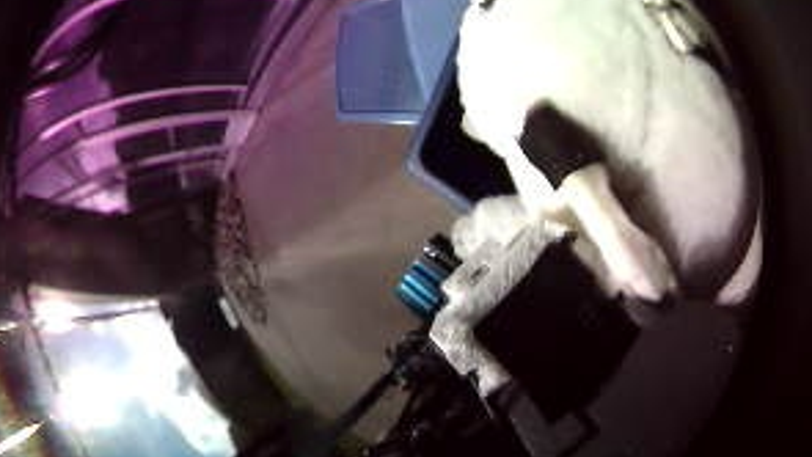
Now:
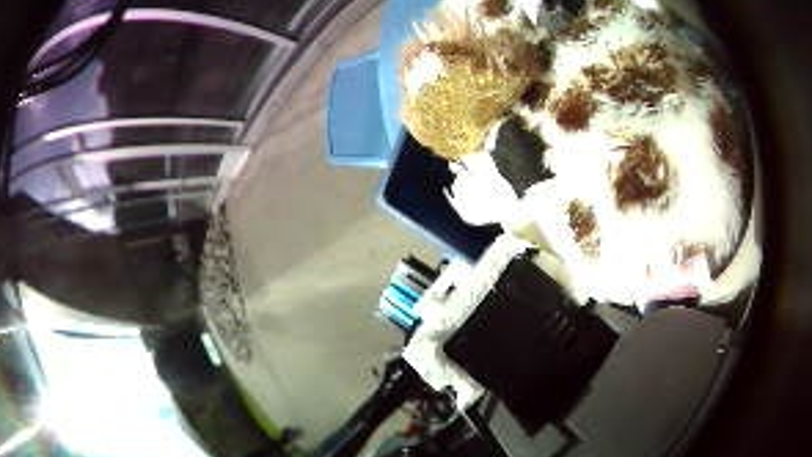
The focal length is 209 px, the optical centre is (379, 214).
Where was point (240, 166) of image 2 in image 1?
[247, 131]
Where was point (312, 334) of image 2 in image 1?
[326, 298]
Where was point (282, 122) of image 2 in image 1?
[287, 81]
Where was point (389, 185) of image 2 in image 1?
[423, 148]
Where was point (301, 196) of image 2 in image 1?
[311, 159]
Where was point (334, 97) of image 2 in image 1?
[343, 46]
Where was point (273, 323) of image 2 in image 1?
[288, 288]
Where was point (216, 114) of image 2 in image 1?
[218, 79]
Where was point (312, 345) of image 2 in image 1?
[326, 309]
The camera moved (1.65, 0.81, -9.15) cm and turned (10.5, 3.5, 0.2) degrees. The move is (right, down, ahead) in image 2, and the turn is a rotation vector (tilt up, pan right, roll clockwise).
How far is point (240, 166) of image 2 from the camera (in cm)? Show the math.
Same point in image 1: (247, 131)
Lens distortion: too large to triangulate
Depth ≈ 252.7 cm
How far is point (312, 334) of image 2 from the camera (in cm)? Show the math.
Same point in image 1: (326, 298)
Lens distortion: too large to triangulate
Depth ≈ 208.9 cm
